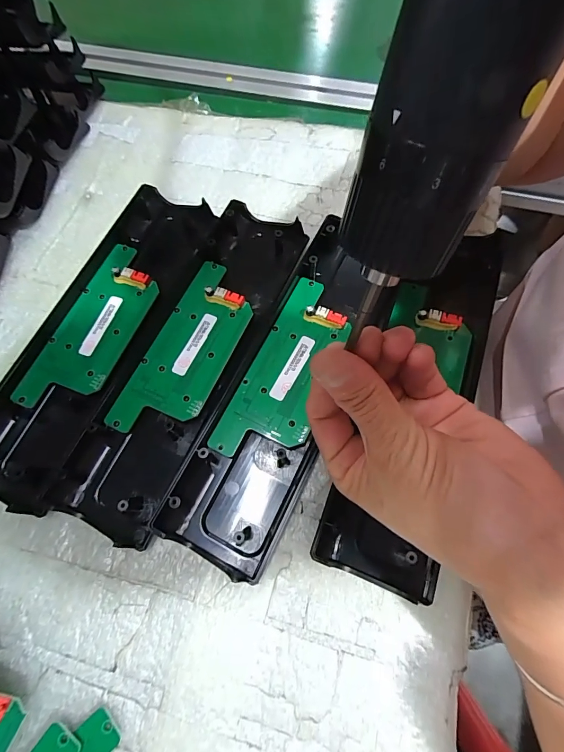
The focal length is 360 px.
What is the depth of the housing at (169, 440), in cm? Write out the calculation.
Edges: (263, 222), (93, 528)
Physical size ≈ 24.7 cm
Size in the image = √((263 - 93)² + (528 - 222)²) = 350 px
Distance = focal length × physical size / size in the image = 360 × 24.7 / 350 = 25.4 cm
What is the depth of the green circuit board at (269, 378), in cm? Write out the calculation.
Edges: (323, 285), (225, 456)
Physical size ≈ 13.1 cm
Size in the image = √((323 - 225)² + (456 - 285)²) = 197 px
Distance = focal length × physical size / size in the image = 360 × 13.1 / 197 = 23.9 cm
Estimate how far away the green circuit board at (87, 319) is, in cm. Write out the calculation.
Edges: (134, 248), (24, 407)
Physical size ≈ 13.8 cm
Size in the image = √((134 - 24)² + (407 - 248)²) = 193 px
Distance = focal length × physical size / size in the image = 360 × 13.8 / 193 = 25.7 cm
